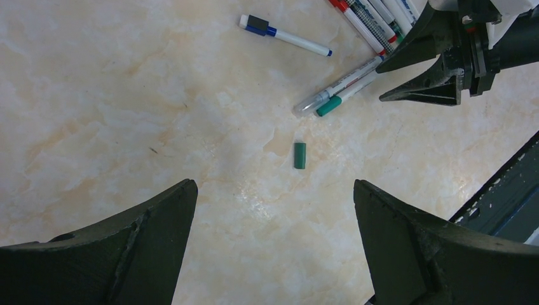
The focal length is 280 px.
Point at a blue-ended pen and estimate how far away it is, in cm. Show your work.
Position in the image: (255, 25)
Edge pixels: (240, 19), (332, 53)
Size in pixels = sqrt((332 - 240)^2 + (53 - 19)^2) = 98 px
True size ≈ 11.0 cm
Depth = focal length * true size / size in pixels = 280 * 11.0 / 98 = 31.4 cm
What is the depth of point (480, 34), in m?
0.198
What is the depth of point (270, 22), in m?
0.306
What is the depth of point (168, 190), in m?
0.125
